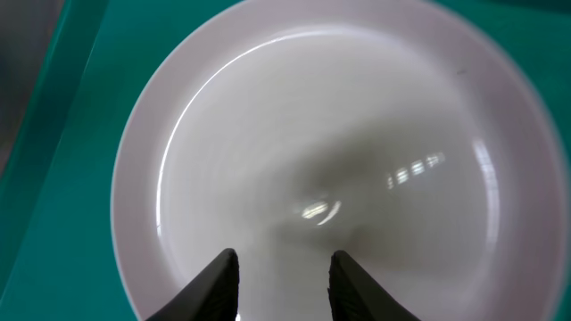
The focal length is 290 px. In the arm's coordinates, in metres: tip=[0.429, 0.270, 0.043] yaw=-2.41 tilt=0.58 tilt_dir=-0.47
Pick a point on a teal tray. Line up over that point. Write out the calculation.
Teal tray: pixel (118, 36)
Spot straight below the gripper: (304, 242)
Error right in the picture ≈ -0.122 m
Error up in the picture ≈ 0.123 m
Picture right, in the arm's axes = (cos(yaw), sin(yaw)) = (cos(-2.41), sin(-2.41)) = (-0.744, -0.668)
Picture up, in the arm's axes = (-sin(yaw), cos(yaw)) = (0.668, -0.744)
Move = error right · picture right + error up · picture up = -0.122 · (-0.744, -0.668) + 0.123 · (0.668, -0.744) = (0.173, -0.010) m
Goal = tip + move = (0.429, 0.270) + (0.173, -0.010) = (0.602, 0.260) m
Length of the move = √(0.173² + (-0.010)²) = 0.173 m
Lined up before moving (within 0.02 m)? 0.173 ≥ 0.02, so no
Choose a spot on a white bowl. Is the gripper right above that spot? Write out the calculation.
White bowl: pixel (337, 129)
Spot straight below the gripper: (304, 242)
Error right in the picture ≈ 0.016 m
Error up in the picture ≈ 0.054 m
Picture right, in the arm's axes = (cos(yaw), sin(yaw)) = (cos(-2.41), sin(-2.41)) = (-0.744, -0.668)
Picture up, in the arm's axes = (-sin(yaw), cos(yaw)) = (0.668, -0.744)
Move = error right · picture right + error up · picture up = 0.016 · (-0.744, -0.668) + 0.054 · (0.668, -0.744) = (0.024, -0.051) m
Goal = tip + move = (0.429, 0.270) + (0.024, -0.051) = (0.453, 0.219) m
Length of the move = √(0.024² + (-0.051)²) = 0.056 m
Lined up (within 0.02 m)? 0.056 ≥ 0.02, so no
